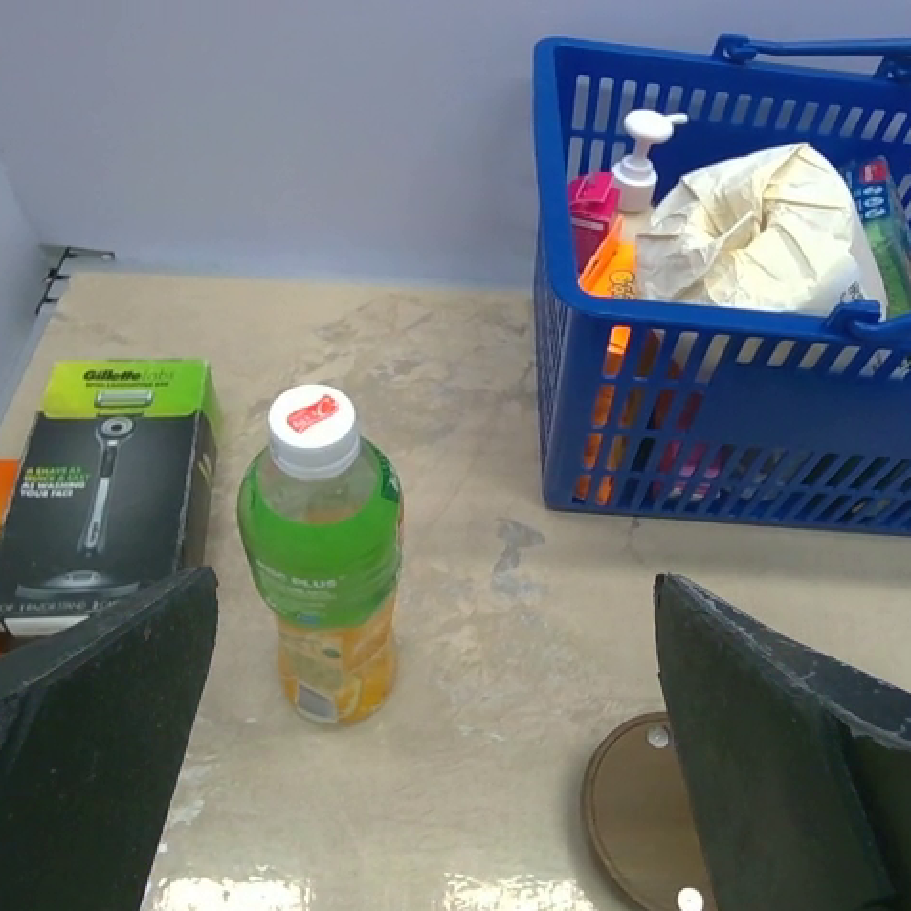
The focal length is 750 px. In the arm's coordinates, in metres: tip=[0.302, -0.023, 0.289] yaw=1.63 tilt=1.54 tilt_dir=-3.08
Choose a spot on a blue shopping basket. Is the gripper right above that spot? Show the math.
Blue shopping basket: at (850, 420)
Going straight down, the gripper lands at: (408, 879)
Offset right in the picture ≈ 0.227 m
Offset up in the picture ≈ 0.200 m
Picture right, in the arm's axes = (cos(yaw), sin(yaw)) = (cos(1.63), sin(1.63)) = (-0.059, 0.998)
Picture up, in the arm's axes = (-sin(yaw), cos(yaw)) = (-0.998, -0.059)
Move = offset right · picture right + offset up · picture up = 0.227 · (-0.059, 0.998) + 0.200 · (-0.998, -0.059) = (-0.213, 0.215) m
Target = tip + move = (0.302, -0.023) + (-0.213, 0.215) = (0.089, 0.192) m
Distance to move = √((-0.213)² + 0.215²) = 0.303 m
Lined up (within 0.02 m)? 0.303 ≥ 0.02, so no
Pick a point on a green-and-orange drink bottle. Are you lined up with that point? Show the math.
Green-and-orange drink bottle: at (318, 508)
Going straight down, the gripper lands at: (408, 879)
Offset right in the picture ≈ -0.038 m
Offset up in the picture ≈ 0.077 m
Picture right, in the arm's axes = (cos(yaw), sin(yaw)) = (cos(1.63), sin(1.63)) = (-0.059, 0.998)
Picture up, in the arm's axes = (-sin(yaw), cos(yaw)) = (-0.998, -0.059)
Move = offset right · picture right + offset up · picture up = -0.038 · (-0.059, 0.998) + 0.077 · (-0.998, -0.059) = (-0.075, -0.042) m
Target = tip + move = (0.302, -0.023) + (-0.075, -0.042) = (0.227, -0.065) m
Distance to move = √((-0.075)² + (-0.042)²) = 0.086 m
Lined up (within 0.02 m)? 0.086 ≥ 0.02, so no
